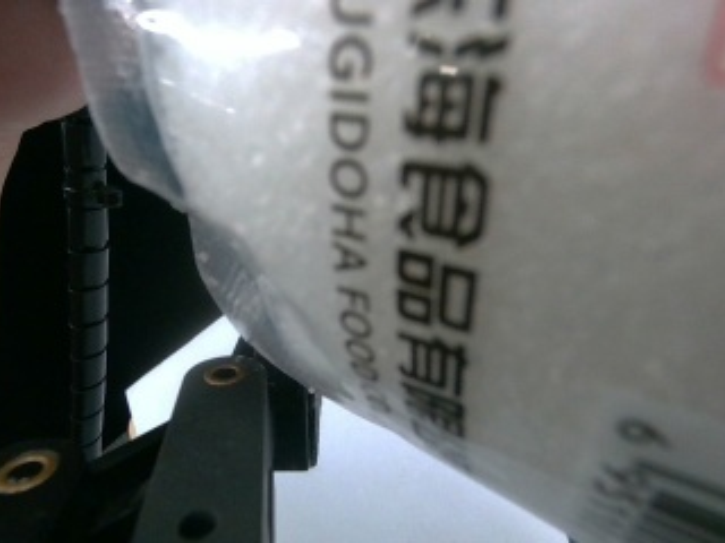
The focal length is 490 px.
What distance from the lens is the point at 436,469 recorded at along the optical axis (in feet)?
0.788

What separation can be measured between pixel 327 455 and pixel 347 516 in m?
0.038

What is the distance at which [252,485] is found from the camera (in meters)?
0.067

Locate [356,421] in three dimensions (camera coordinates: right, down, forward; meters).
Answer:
(-0.003, 0.086, 0.280)

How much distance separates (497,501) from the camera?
0.713ft

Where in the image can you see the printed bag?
[553,227]

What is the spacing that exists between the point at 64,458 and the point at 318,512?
0.202 meters

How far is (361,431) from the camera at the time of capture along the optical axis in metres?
0.273

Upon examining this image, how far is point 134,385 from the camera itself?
395 millimetres

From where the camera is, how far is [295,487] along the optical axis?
0.871 feet

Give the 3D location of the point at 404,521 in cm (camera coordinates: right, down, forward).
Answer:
(1.9, 11.6, 22.8)

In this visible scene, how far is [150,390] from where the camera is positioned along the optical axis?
1.243ft

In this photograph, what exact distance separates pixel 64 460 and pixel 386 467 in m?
0.201

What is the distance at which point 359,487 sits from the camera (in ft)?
0.820
